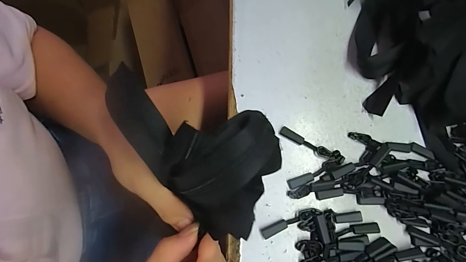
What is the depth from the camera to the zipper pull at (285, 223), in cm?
23.3
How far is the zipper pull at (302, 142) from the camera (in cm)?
25.1
